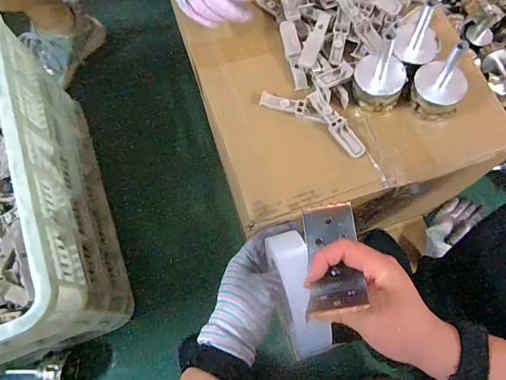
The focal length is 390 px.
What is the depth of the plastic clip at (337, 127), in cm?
48.0
